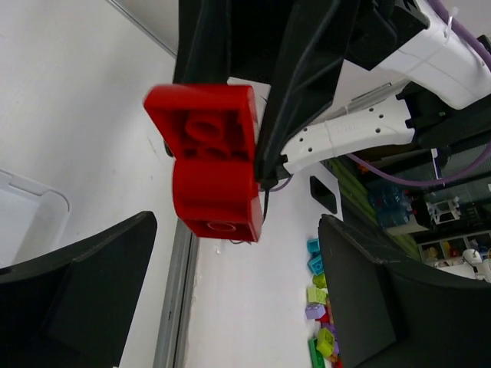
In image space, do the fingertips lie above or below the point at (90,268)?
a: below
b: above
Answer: b: above
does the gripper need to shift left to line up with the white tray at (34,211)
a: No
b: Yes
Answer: b: Yes
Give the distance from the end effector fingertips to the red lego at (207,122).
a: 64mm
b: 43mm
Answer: a: 64mm
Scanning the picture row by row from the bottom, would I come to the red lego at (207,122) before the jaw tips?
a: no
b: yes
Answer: a: no
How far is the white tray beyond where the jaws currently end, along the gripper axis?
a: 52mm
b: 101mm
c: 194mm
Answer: b: 101mm
